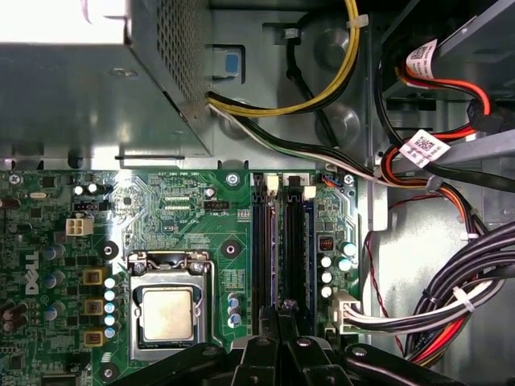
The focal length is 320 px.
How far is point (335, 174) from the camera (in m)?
0.201
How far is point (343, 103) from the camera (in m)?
0.215
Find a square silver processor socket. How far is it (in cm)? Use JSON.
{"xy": [166, 305], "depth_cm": 19.1}
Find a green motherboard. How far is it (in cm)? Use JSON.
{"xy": [92, 239], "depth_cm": 19.6}
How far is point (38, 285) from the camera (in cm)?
19.4
